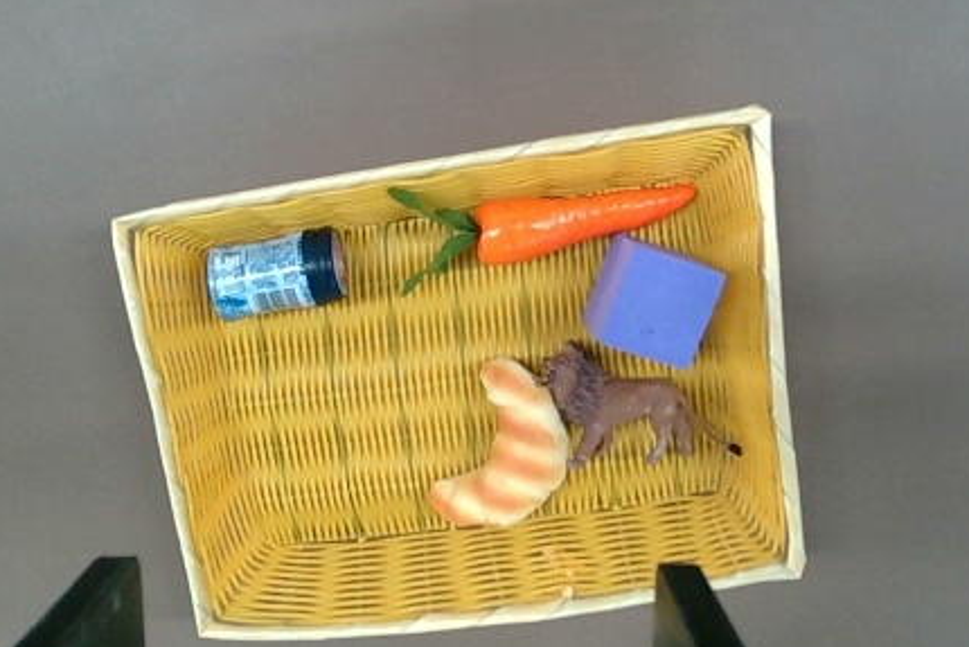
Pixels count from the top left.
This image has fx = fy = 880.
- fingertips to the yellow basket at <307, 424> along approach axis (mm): 425
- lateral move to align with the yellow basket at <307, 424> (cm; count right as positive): -9
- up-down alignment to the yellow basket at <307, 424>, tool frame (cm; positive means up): -10
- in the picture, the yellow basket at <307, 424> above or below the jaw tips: above
